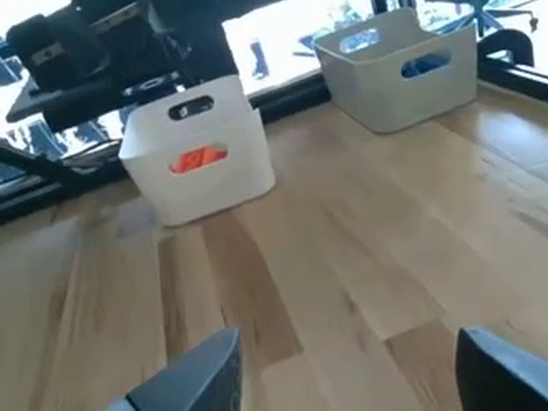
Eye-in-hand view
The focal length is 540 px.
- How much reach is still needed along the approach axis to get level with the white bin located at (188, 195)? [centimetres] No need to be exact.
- It's 40 centimetres.
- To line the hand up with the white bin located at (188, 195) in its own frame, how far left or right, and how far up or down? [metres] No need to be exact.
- It's 0.12 metres left and 0.07 metres down.
